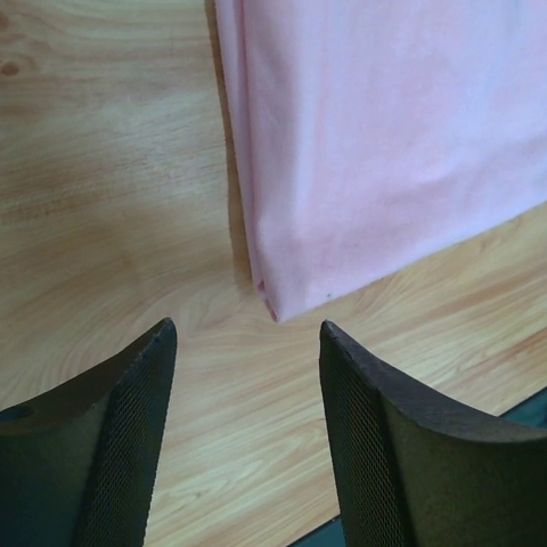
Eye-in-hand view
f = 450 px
The lateral correction needed for the pink cloth seen at (x=399, y=125) is to the right.
The pink cloth seen at (x=399, y=125) is at a depth of seventeen centimetres.
